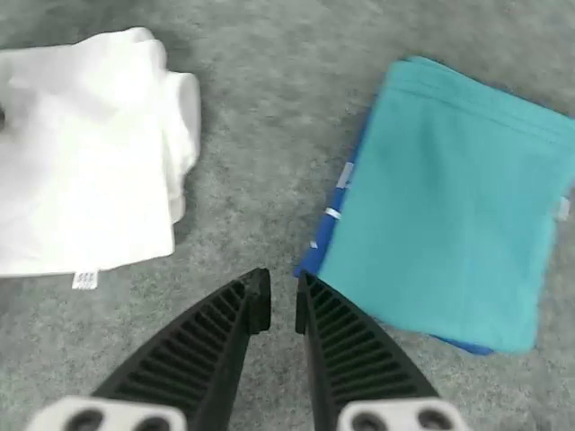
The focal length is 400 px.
**Question:** camera to the white shirt at pixel (81,179) distance pls
[A] 119 mm [B] 273 mm [C] 180 mm
**Answer:** B

**Question:** Estimate the true distance between the folded teal shirt at pixel (459,215) and the spot at (427,391).
[A] 303 mm [B] 202 mm
**Answer:** B

**Question:** Determine whether the spot at (333,326) is positioned farther from the camera than the spot at (112,26).
[A] Yes [B] No
**Answer:** B

